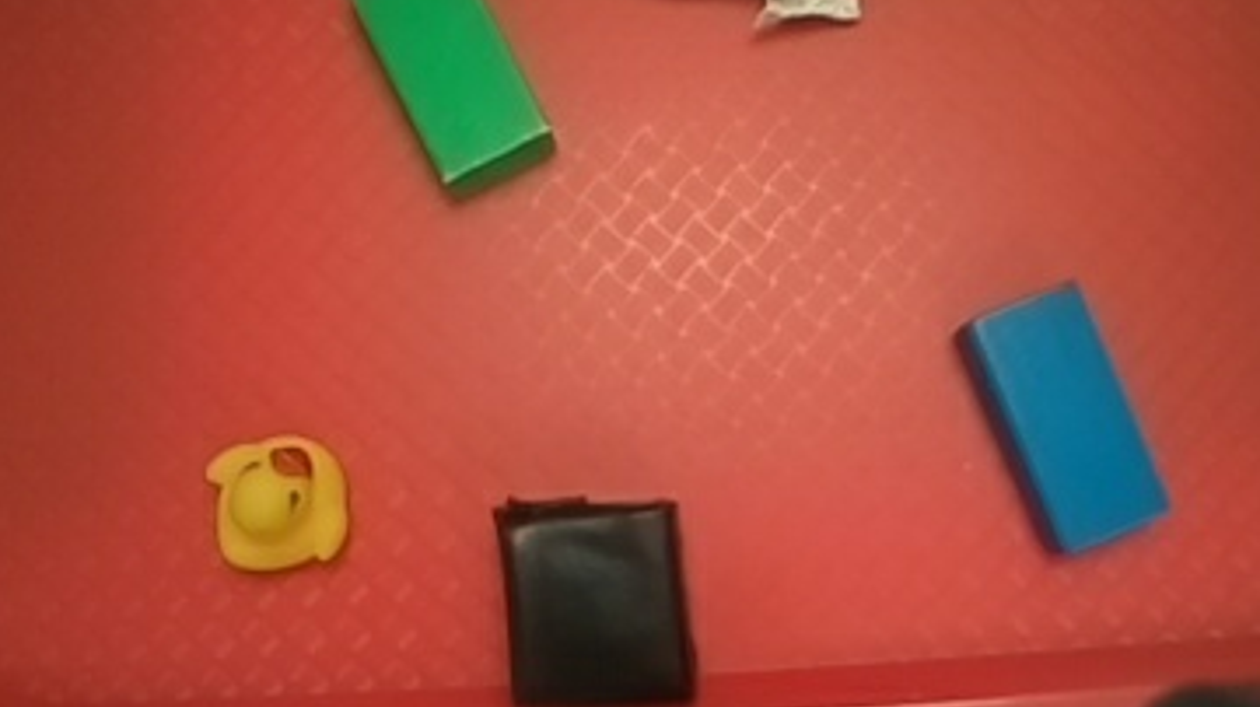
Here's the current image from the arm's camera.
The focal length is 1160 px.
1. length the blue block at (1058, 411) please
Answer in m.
0.065
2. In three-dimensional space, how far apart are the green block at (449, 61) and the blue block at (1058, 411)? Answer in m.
0.179
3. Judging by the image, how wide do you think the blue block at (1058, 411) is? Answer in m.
0.036
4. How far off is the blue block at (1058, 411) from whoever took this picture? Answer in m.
0.291
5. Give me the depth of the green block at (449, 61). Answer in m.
0.294
